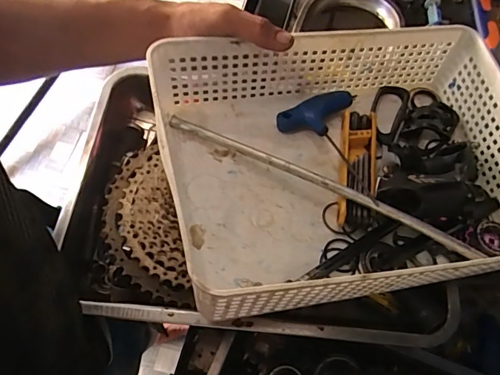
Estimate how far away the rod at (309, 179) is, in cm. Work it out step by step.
Opposite edges: (170, 118), (486, 258)
Real size ≈ 32.1 cm
Size in pixels = √((486 − 170)² + (258 − 118)²) = 346 px
Focal length ≈ 430 px
Distance from the camera = focal length × real size ÷ size in pixels = 430 × 32.1 ÷ 346 = 39.9 cm
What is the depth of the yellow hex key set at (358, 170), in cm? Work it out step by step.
Opposite edges: (357, 111), (355, 230)
Real size ≈ 11.6 cm
Size in pixels = √((357 − 355)² + (230 − 111)²) = 119 px
Distance from the camera = focal length × real size ÷ size in pixels = 430 × 11.6 ÷ 119 = 41.9 cm
